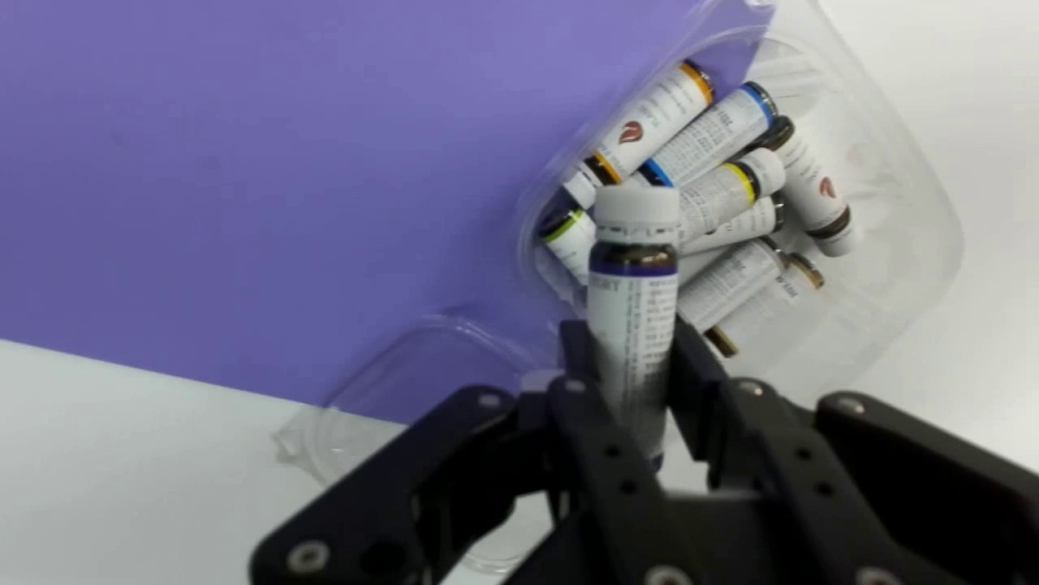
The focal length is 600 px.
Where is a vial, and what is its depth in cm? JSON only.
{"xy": [632, 325], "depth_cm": 15.4}
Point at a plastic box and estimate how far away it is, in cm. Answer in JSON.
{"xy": [901, 260], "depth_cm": 33.6}
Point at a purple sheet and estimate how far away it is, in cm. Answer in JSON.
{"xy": [244, 187], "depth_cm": 27.4}
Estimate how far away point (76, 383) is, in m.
0.297
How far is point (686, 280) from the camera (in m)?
0.291
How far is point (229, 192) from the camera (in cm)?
27.3
